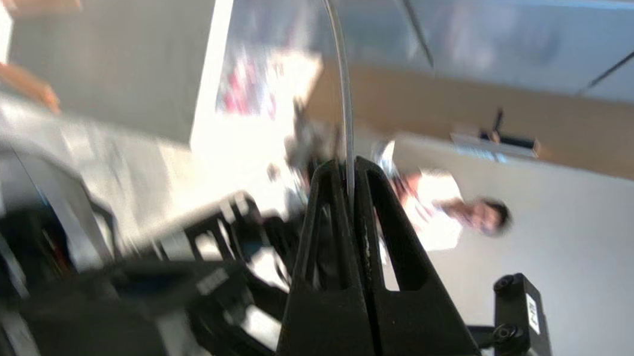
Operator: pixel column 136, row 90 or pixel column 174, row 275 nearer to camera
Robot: Pixel column 136, row 90.
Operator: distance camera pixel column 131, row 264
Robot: 525 mm.
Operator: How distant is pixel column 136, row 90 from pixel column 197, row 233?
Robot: 411 mm.
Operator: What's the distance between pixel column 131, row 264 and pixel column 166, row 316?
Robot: 203 mm.
